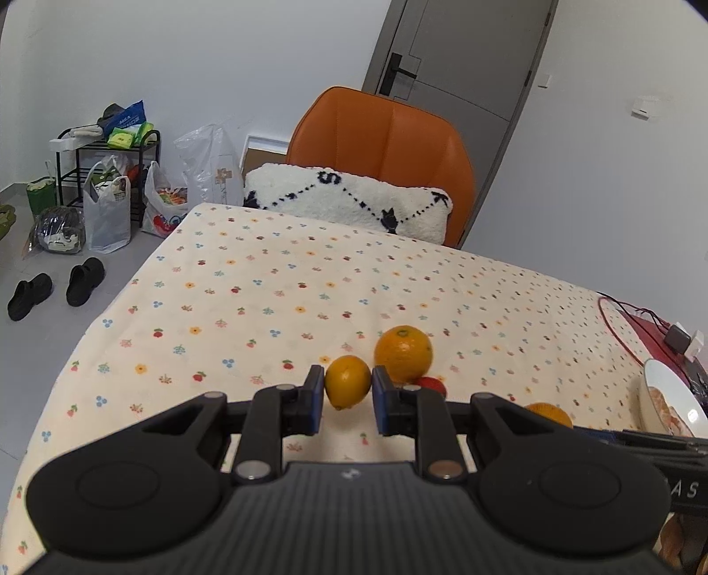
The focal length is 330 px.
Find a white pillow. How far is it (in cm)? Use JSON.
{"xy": [325, 194], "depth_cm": 63.0}
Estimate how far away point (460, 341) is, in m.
0.27
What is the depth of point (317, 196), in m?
0.62
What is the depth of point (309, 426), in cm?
10.2
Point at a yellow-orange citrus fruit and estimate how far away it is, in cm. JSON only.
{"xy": [404, 350], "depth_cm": 20.1}
